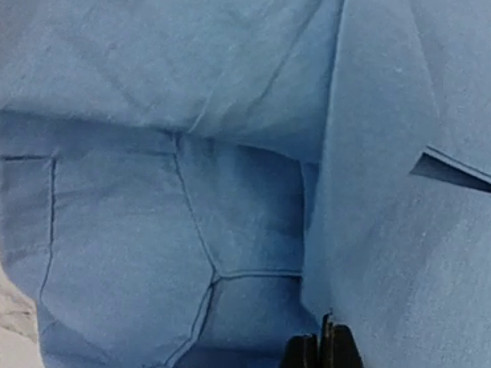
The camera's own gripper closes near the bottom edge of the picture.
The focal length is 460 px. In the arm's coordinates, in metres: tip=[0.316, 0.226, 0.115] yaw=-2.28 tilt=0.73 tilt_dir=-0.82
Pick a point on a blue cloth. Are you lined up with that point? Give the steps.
Blue cloth: pixel (278, 97)
Where the gripper would land if it went straight down: (284, 305)
Gap right in the image ≈ -0.004 m
Gap up in the image ≈ 0.074 m
Image right, in the arm's axes = (cos(yaw), sin(yaw)) = (cos(-2.28), sin(-2.28)) = (-0.651, -0.759)
Image up, in the arm's axes = (-sin(yaw), cos(yaw)) = (0.759, -0.651)
Move = gap right × image right + gap up × image up = -0.004 × (-0.651, -0.759) + 0.074 × (0.759, -0.651) = (0.059, -0.045) m
Target = tip + move = (0.316, 0.226) + (0.059, -0.045) = (0.375, 0.181) m
Length of the move = √(0.059² + (-0.045)²) = 0.074 m
Lined up (within 0.02 m)? 0.074 ≥ 0.02, so no
